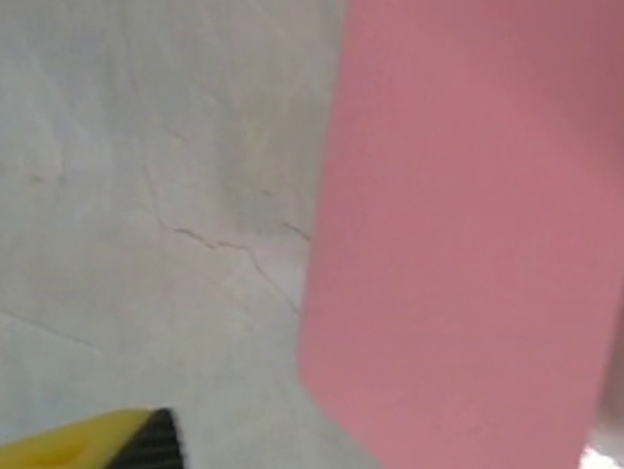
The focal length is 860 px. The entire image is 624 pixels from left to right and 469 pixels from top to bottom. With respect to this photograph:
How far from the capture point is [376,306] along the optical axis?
19.1 cm

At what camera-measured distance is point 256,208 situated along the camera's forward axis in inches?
9.28

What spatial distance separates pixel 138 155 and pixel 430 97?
12.0cm

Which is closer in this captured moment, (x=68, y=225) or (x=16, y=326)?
(x=68, y=225)

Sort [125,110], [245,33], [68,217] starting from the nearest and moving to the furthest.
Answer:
[245,33] → [125,110] → [68,217]

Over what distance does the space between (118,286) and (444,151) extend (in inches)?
5.54

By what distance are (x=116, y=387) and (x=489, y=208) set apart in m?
0.16

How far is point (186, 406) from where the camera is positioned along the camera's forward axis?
263mm

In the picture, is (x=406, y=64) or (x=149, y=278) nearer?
(x=406, y=64)

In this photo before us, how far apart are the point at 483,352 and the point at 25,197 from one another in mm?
193

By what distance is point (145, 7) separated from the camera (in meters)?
0.26

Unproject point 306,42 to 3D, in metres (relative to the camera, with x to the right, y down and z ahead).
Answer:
(-0.001, -0.049, 0.218)

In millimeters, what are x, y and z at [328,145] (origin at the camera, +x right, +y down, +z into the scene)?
(4, -21, 201)

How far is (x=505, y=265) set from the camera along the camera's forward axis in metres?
0.16

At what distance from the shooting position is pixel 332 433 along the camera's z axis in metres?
0.23

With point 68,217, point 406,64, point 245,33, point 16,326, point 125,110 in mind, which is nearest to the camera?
point 406,64

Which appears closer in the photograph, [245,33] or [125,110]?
[245,33]

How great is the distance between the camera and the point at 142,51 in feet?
0.85

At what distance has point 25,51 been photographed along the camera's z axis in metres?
0.30

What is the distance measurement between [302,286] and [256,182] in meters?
0.03

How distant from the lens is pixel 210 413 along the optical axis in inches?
10.13

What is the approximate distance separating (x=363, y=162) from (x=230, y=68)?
64 millimetres

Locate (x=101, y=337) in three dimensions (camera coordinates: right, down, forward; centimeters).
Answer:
(-6.5, 3.1, 28.6)
